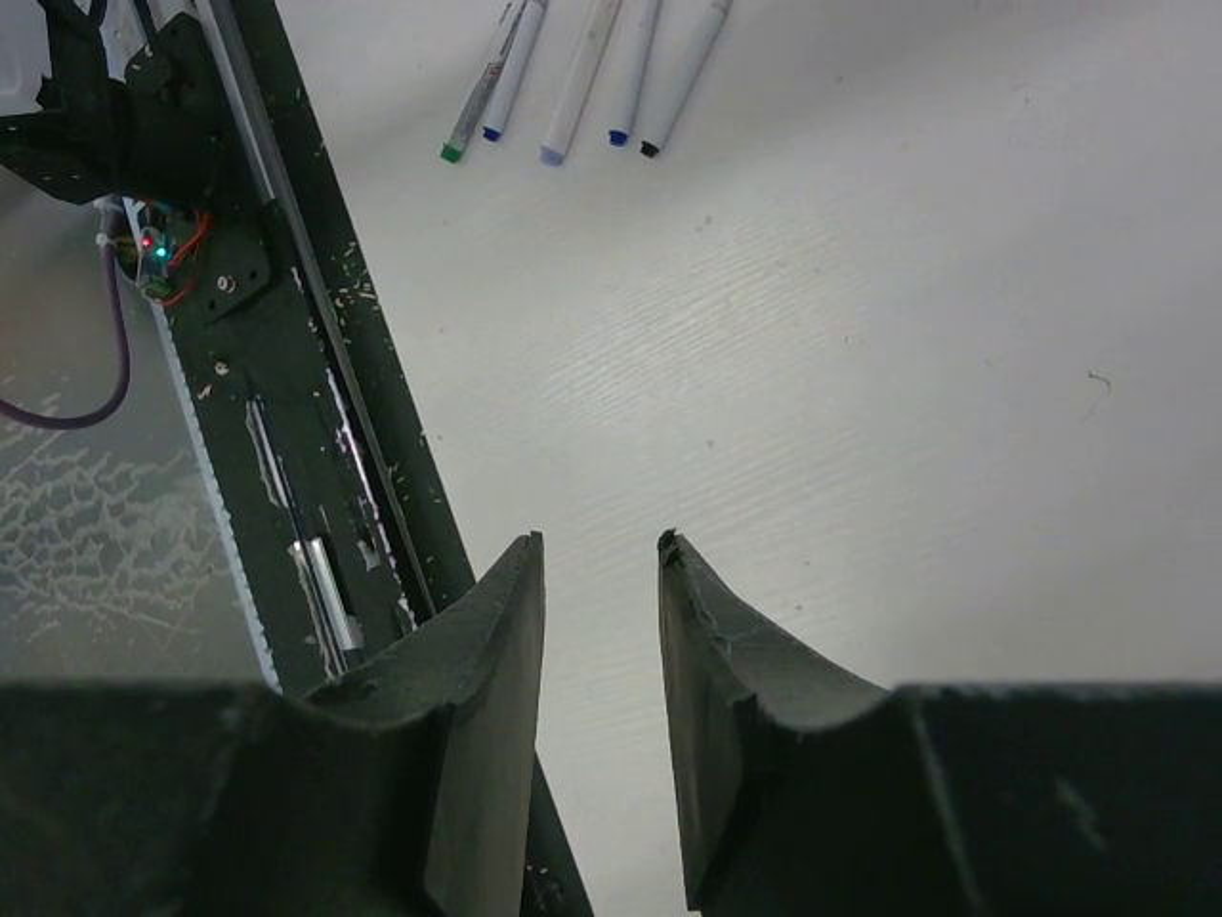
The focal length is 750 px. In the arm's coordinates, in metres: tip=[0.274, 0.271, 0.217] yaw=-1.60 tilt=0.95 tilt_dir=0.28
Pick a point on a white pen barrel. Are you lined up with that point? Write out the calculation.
White pen barrel: at (631, 94)
Where the gripper would land if lowered vertically: (783, 496)
Gap right in the image ≈ -0.072 m
Gap up in the image ≈ 0.194 m
Image right, in the arm's axes = (cos(yaw), sin(yaw)) = (cos(-1.60), sin(-1.60)) = (-0.029, -1.000)
Image up, in the arm's axes = (-sin(yaw), cos(yaw)) = (1.000, -0.029)
Move = gap right · image right + gap up · image up = -0.072 · (-0.029, -1.000) + 0.194 · (1.000, -0.029) = (0.196, 0.066) m
Target = tip + move = (0.274, 0.271) + (0.196, 0.066) = (0.470, 0.337) m
Distance to move = √(0.196² + 0.066²) = 0.207 m
Lined up (within 0.02 m)? 0.207 ≥ 0.02, so no
